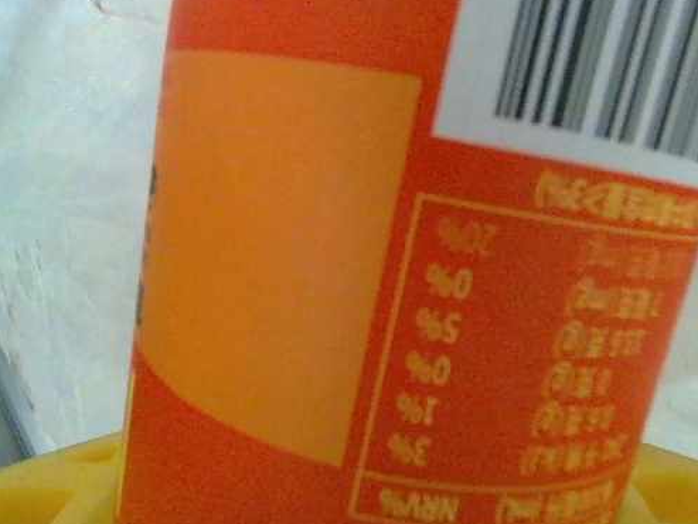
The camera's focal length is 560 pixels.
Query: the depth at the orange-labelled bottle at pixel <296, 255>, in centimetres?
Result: Looks like 4.7 cm.
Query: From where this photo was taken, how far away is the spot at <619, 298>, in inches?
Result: The depth is 2.0 in.
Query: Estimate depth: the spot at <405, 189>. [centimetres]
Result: Estimated at 4.5 cm.
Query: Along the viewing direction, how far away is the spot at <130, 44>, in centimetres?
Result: 11.1 cm, roughly.
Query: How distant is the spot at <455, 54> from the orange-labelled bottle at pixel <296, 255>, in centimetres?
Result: Approximately 2.1 cm.
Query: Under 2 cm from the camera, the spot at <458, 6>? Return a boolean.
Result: False
